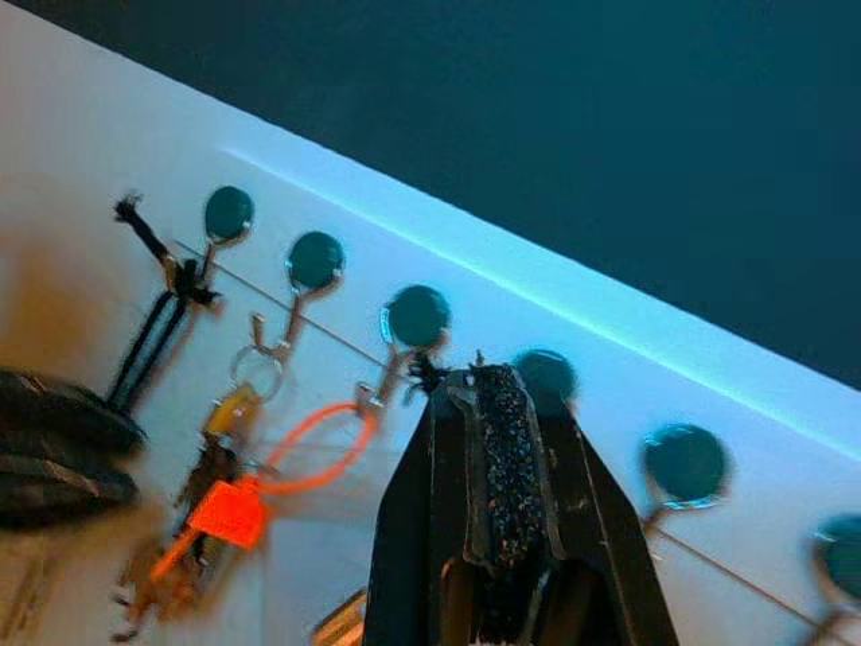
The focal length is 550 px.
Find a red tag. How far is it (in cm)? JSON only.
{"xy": [232, 512], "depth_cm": 16.8}
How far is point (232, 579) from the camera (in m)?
0.177
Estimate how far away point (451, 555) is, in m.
0.067
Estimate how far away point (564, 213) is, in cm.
17.1
